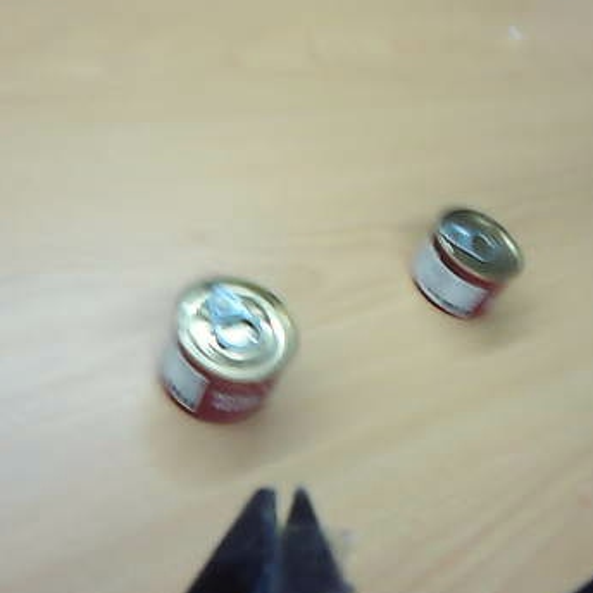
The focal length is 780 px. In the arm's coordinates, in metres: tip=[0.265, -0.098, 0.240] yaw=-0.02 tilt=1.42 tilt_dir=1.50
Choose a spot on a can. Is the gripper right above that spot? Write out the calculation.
Can: at (233, 343)
Where the gripper would land: below the picture
Error right in the picture ≈ 0.008 m
Error up in the picture ≈ 0.175 m
Picture right, in the arm's axes = (cos(yaw), sin(yaw)) = (cos(-0.02), sin(-0.02)) = (1.000, -0.020)
Picture up, in the arm's axes = (-sin(yaw), cos(yaw)) = (0.020, 1.000)
Move = error right · picture right + error up · picture up = 0.008 · (1.000, -0.020) + 0.175 · (0.020, 1.000) = (0.011, 0.175) m
Goal = tip + move = (0.265, -0.098) + (0.011, 0.175) = (0.276, 0.077) m
Distance to move = √(0.011² + 0.175²) = 0.175 m
Lined up (within 0.02 m)? 0.175 ≥ 0.02, so no
